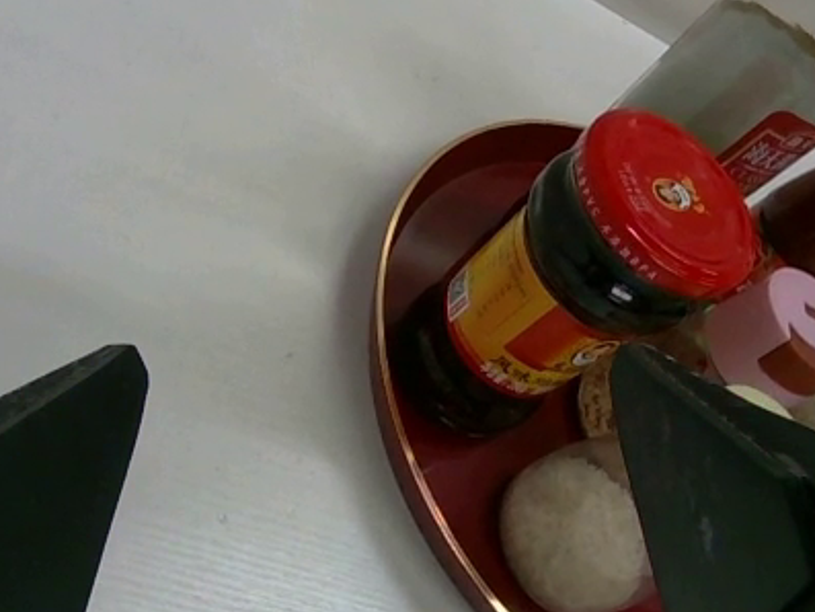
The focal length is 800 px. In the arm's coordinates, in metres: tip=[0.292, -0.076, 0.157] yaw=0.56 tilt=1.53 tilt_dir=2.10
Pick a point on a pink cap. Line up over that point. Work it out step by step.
Pink cap: at (781, 335)
Spot straight below the gripper: (163, 567)
Gap right in the picture ≈ 0.177 m
Gap up in the picture ≈ 0.075 m
Picture right, in the arm's axes = (cos(yaw), sin(yaw)) = (cos(0.56), sin(0.56)) = (0.847, 0.531)
Picture up, in the arm's axes = (-sin(yaw), cos(yaw)) = (-0.531, 0.847)
Move = gap right · picture right + gap up · picture up = 0.177 · (0.847, 0.531) + 0.075 · (-0.531, 0.847) = (0.110, 0.158) m
Goal = tip + move = (0.292, -0.076) + (0.110, 0.158) = (0.402, 0.082) m
Distance to move = √(0.110² + 0.158²) = 0.193 m
Lined up before moving (within 0.02 m)? 0.193 ≥ 0.02, so no
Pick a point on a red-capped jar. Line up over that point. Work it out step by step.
Red-capped jar: at (631, 233)
Spot straight below the gripper: (163, 567)
Gap right in the picture ≈ 0.084 m
Gap up in the picture ≈ 0.069 m
Picture right, in the arm's axes = (cos(yaw), sin(yaw)) = (cos(0.56), sin(0.56)) = (0.847, 0.531)
Picture up, in the arm's axes = (-sin(yaw), cos(yaw)) = (-0.531, 0.847)
Move = gap right · picture right + gap up · picture up = 0.084 · (0.847, 0.531) + 0.069 · (-0.531, 0.847) = (0.035, 0.103) m
Goal = tip + move = (0.292, -0.076) + (0.035, 0.103) = (0.327, 0.027) m
Distance to move = √(0.035² + 0.103²) = 0.109 m
Lined up before moving (within 0.02 m)? 0.109 ≥ 0.02, so no
